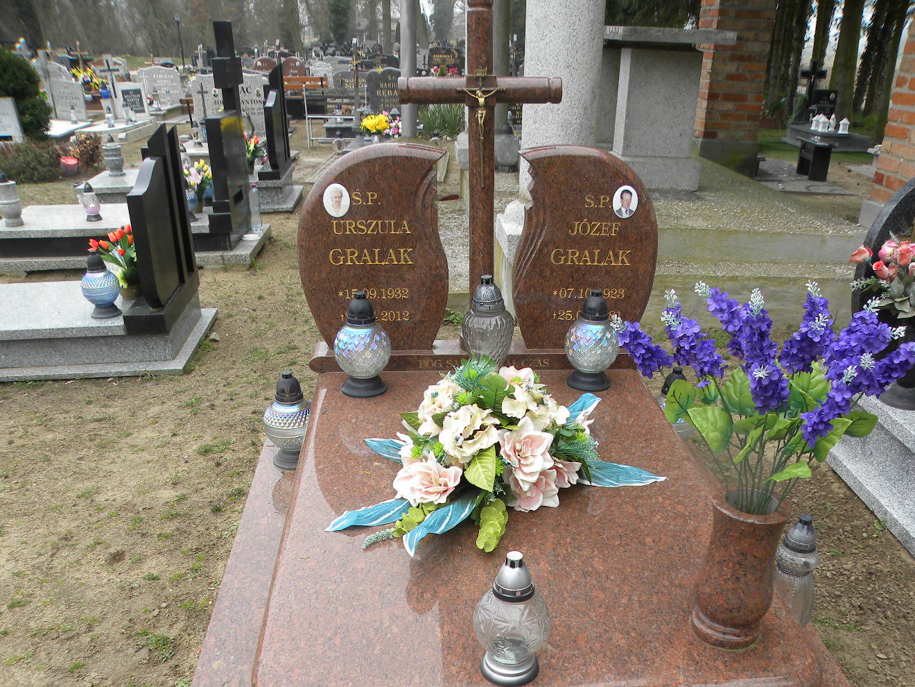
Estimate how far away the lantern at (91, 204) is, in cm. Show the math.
Endpoints: (85, 181), (100, 220)
Actual size ≈ 26.6 cm
Apparent size = √((100 - 85)² + (220 - 181)²) = 42 px
Focal length ≈ 830 px
Distance from the camera = focal length × actual size / apparent size = 830 × 26.6 / 42 = 525.7 cm
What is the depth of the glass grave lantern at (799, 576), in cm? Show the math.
Endpoints: (808, 514), (796, 620)
Actual size ≈ 24.5 cm
Apparent size = √((808 - 796)² + (620 - 514)²) = 107 px
Distance from the camera = focal length × actual size / apparent size = 830 × 24.5 / 107 = 190.0 cm
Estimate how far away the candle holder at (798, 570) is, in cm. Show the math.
Endpoints: (806, 514), (800, 624)
Actual size ≈ 25.6 cm
Apparent size = √((806 - 800)² + (624 - 514)²) = 110 px
Distance from the camera = focal length × actual size / apparent size = 830 × 25.6 / 110 = 193.2 cm
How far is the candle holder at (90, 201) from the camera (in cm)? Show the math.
Endpoints: (83, 182), (98, 221)
Actual size ≈ 25.9 cm
Apparent size = √((98 - 83)² + (221 - 182)²) = 42 px
Distance from the camera = focal length × actual size / apparent size = 830 × 25.9 / 42 = 511.8 cm
